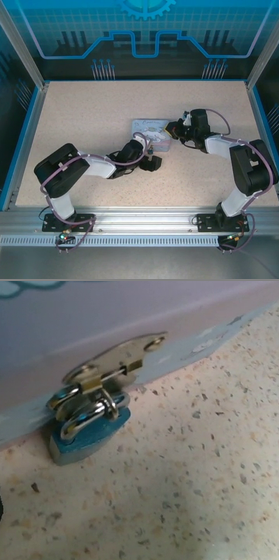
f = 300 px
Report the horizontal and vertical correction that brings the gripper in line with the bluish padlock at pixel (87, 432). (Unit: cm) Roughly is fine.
left 2, up 2
